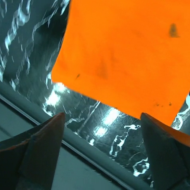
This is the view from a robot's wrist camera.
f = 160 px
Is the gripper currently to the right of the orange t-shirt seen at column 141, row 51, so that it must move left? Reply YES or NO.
NO

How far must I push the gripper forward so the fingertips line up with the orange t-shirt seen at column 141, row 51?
0.114 m

